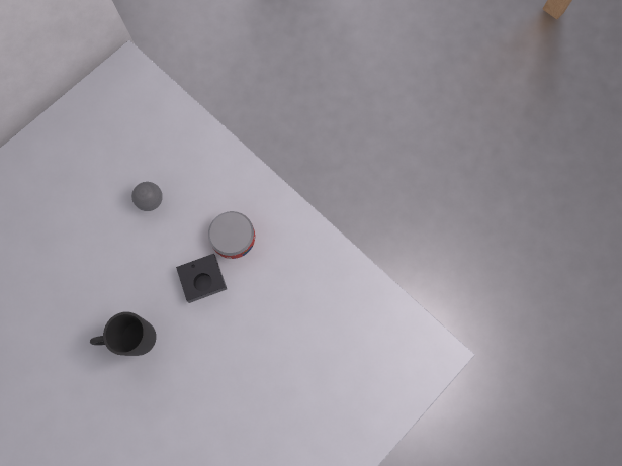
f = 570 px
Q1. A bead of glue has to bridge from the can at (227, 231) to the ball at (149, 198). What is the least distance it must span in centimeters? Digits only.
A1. 10.8

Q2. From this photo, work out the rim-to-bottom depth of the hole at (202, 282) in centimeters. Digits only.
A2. 1.9

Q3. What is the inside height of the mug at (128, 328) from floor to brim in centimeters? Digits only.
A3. 7.4

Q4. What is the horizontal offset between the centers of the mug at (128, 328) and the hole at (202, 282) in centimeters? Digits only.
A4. 15.2

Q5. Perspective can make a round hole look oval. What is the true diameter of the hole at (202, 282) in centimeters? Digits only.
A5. 3.4

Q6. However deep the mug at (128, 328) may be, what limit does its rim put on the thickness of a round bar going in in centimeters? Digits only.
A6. 6.3

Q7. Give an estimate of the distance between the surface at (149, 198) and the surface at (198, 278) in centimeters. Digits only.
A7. 17.5

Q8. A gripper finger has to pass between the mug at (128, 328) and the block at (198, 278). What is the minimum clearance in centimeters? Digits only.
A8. 7.5

